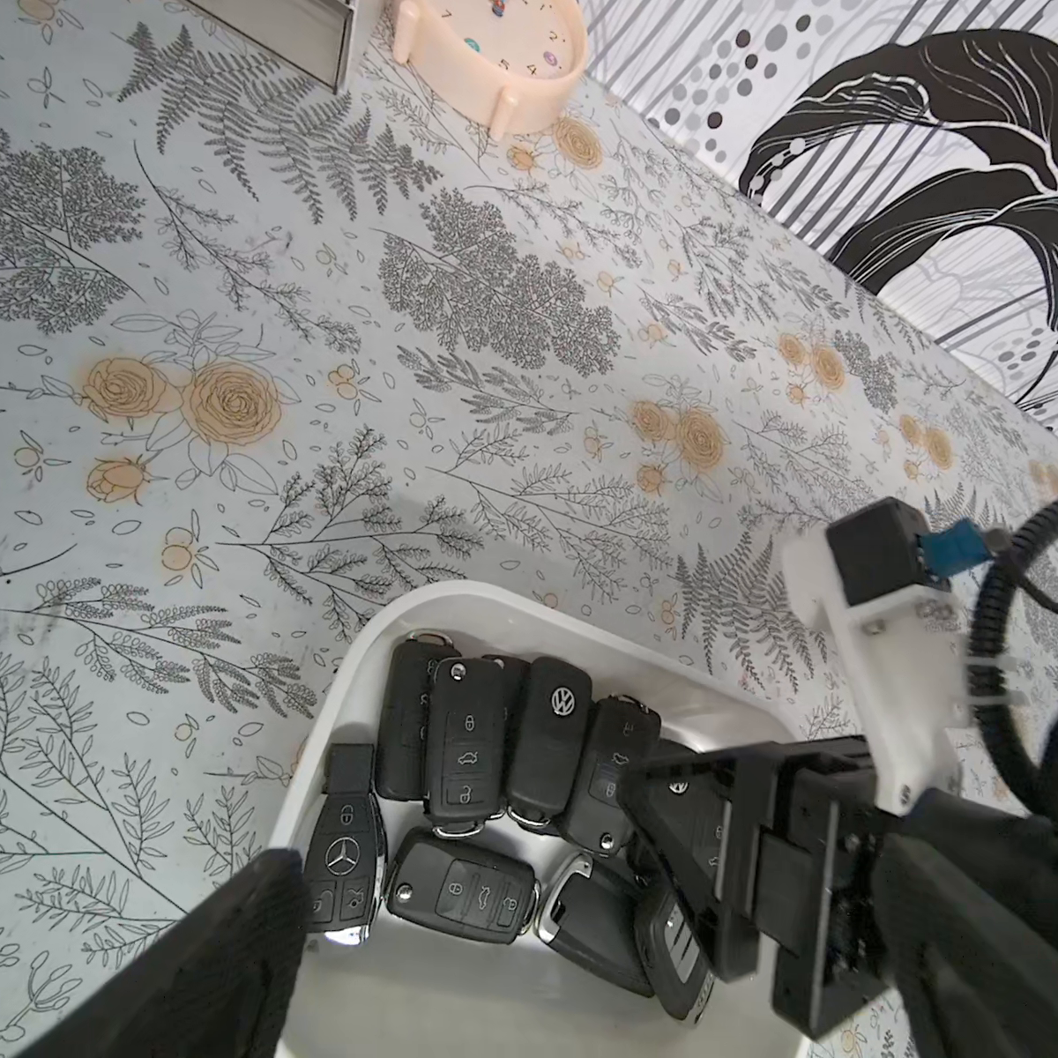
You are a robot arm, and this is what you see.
- the storage box at (422,994) or the round clock in front: storage box
- the black car key at (463,890) span (cm): 6.8
